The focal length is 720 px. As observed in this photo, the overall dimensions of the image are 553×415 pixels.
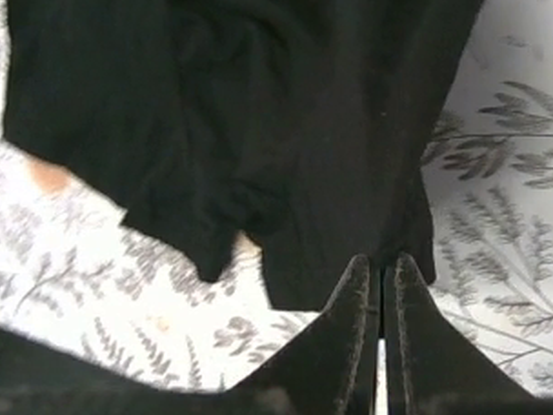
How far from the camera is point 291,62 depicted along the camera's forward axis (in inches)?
11.14

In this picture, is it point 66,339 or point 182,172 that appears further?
point 66,339

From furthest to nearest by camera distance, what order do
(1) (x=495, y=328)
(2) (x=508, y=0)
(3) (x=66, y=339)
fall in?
1. (3) (x=66, y=339)
2. (1) (x=495, y=328)
3. (2) (x=508, y=0)

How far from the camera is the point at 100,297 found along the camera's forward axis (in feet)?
1.343

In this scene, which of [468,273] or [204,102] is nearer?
[468,273]

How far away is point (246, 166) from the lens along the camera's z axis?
305 mm

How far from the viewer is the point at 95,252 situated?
1.326 feet

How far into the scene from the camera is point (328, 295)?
0.293 meters

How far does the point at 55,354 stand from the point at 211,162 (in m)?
0.199

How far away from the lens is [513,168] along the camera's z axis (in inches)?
9.29

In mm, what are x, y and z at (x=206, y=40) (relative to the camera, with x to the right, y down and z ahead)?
(-29, -71, 310)

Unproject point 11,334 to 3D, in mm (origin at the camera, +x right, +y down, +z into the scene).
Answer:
(-165, 79, 486)

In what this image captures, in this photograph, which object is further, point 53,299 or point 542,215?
point 53,299

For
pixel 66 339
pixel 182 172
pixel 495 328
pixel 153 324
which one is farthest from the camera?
pixel 66 339

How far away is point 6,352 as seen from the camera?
49.4 centimetres

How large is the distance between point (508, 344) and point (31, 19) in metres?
0.298

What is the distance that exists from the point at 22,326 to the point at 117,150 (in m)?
0.163

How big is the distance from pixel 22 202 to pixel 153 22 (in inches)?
6.50

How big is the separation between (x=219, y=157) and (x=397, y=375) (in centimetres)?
23.7

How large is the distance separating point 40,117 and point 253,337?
6.74 inches

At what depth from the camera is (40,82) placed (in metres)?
0.399

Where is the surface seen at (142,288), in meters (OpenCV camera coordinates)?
(-0.067, 0.041, 0.384)

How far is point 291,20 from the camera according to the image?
27.7 centimetres
